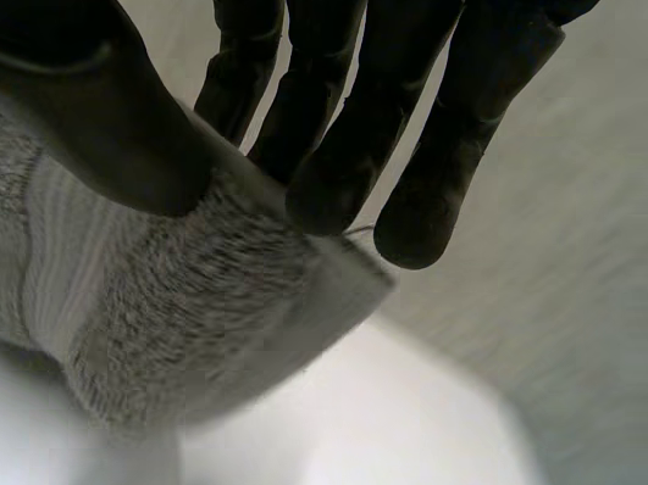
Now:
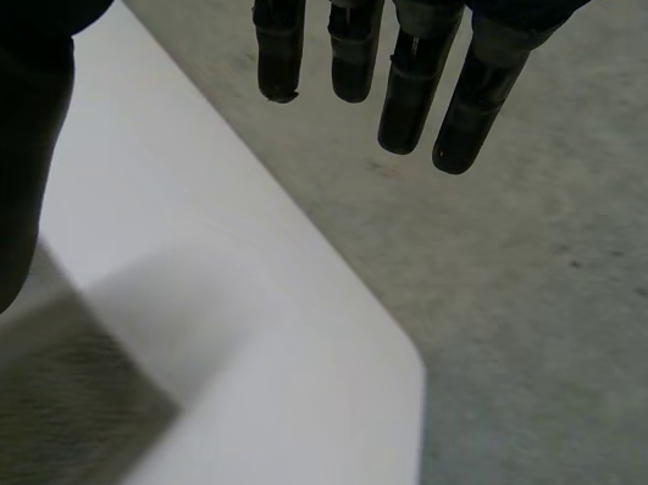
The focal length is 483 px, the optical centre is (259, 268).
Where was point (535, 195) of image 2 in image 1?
[557, 213]
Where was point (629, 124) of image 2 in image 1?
[614, 130]
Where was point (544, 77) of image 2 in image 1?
[524, 115]
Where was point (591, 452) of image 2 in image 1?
out of view
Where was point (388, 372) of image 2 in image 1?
[486, 415]
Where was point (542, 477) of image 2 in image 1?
out of view
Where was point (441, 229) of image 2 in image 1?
[483, 268]
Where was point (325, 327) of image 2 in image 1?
[413, 385]
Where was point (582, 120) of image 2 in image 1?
[572, 138]
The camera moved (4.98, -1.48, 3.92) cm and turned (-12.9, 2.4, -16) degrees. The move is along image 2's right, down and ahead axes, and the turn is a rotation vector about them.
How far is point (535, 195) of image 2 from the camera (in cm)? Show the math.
Match in image 1: (557, 213)
Lens distortion: small
Corrected for the turn = (557, 213) rotated by (12.9, -2.4, 16) degrees = (558, 187)
Disparity in x = 558 − 535 = 23 px
Pixels from centre = 558 − 259 = 299 px
Depth = (focal length × move right − pixels from centre × move ahead) / disparity = (483 × 4.98 − 299 × 3.92) / 23 = (2405.34 − 1172.08) / 23 = 1233.26 / 23 = 53.6 cm
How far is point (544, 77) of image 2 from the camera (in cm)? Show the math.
Match in image 1: (524, 115)
Lens distortion: small
Corrected for the turn = (524, 115) rotated by (12.9, -2.4, 16) degrees = (568, 76)
Disparity in x = 568 − 544 = 24 px
Pixels from centre = 568 − 259 = 309 px
Depth = (focal length × move right − pixels from centre × move ahead) / disparity = (483 × 4.98 − 309 × 3.92) / 24 = (2405.34 − 1211.28) / 24 = 1194.06 / 24 = 49.8 cm
